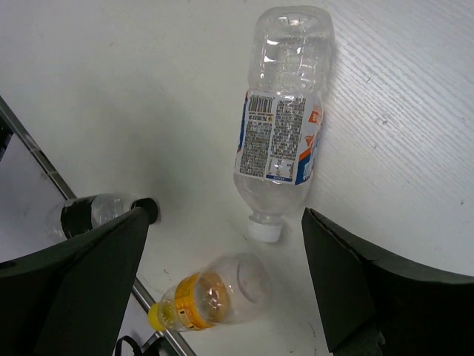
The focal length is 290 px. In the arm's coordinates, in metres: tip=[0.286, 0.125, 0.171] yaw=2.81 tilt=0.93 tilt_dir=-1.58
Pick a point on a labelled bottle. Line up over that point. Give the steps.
Labelled bottle: pixel (293, 37)
Spot straight below the gripper: (276, 199)
Gap right in the picture ≈ 0.014 m
Gap up in the picture ≈ 0.128 m
Picture right, in the arm's axes = (cos(yaw), sin(yaw)) = (cos(2.81), sin(2.81)) = (-0.946, 0.326)
Picture up, in the arm's axes = (-sin(yaw), cos(yaw)) = (-0.326, -0.946)
Move = gap right × picture right + gap up × picture up = 0.014 × (-0.946, 0.326) + 0.128 × (-0.326, -0.946) = (-0.055, -0.117) m
Target = tip + move = (0.286, 0.125) + (-0.055, -0.117) = (0.231, 0.008) m
Length of the move = √((-0.055)² + (-0.117)²) = 0.129 m
Lined up before moving (within 0.02 m)? 0.129 ≥ 0.02, so no
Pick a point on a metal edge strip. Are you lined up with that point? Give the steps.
Metal edge strip: pixel (141, 293)
Spot straight below the gripper: (276, 199)
Gap right in the picture ≈ -0.196 m
Gap up in the picture ≈ -0.136 m
Picture right, in the arm's axes = (cos(yaw), sin(yaw)) = (cos(2.81), sin(2.81)) = (-0.946, 0.326)
Picture up, in the arm's axes = (-sin(yaw), cos(yaw)) = (-0.326, -0.946)
Move = gap right × picture right + gap up × picture up = -0.196 × (-0.946, 0.326) + (-0.136) × (-0.326, -0.946) = (0.230, 0.065) m
Target = tip + move = (0.286, 0.125) + (0.230, 0.065) = (0.516, 0.190) m
Length of the move = √(0.230² + 0.065²) = 0.239 m
Lined up (within 0.02 m)? 0.239 ≥ 0.02, so no
